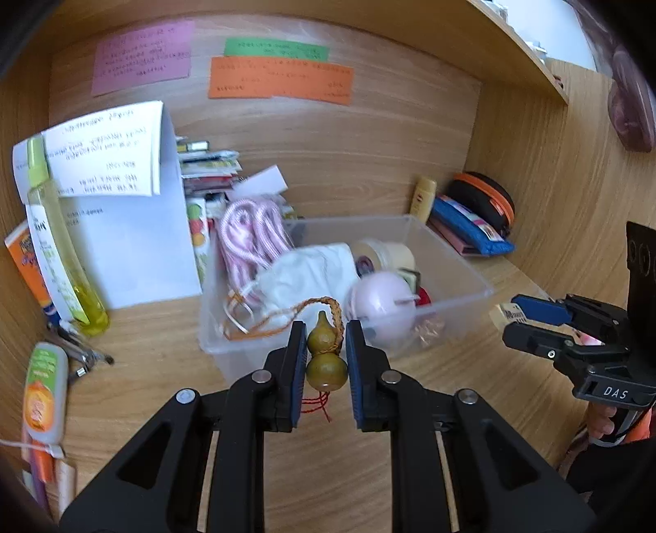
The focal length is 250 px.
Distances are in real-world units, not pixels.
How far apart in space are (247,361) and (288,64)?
353 mm

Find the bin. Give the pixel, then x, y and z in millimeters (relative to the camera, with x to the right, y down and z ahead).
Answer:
(451, 262), at (139, -3, 261)

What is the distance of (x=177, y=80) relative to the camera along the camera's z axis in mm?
213

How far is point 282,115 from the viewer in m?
0.306

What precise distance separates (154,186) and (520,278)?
552mm

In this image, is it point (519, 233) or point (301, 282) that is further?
point (519, 233)

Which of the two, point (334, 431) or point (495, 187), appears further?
point (495, 187)

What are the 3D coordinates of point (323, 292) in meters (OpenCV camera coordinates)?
(-0.004, 0.021, 0.192)

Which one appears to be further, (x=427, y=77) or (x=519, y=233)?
(x=519, y=233)

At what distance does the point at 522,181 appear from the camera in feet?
1.192

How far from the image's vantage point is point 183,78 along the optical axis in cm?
21.4

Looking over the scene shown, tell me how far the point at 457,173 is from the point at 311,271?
481 millimetres

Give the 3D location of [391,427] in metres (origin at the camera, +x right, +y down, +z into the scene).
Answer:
(0.020, 0.051, 0.065)

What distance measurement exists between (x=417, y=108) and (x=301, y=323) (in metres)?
0.440

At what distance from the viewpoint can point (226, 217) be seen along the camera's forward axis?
0.231 meters

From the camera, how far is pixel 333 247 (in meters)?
0.253

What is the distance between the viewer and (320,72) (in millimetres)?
283

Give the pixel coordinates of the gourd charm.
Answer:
[325,358]

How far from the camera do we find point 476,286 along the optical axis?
0.746 ft
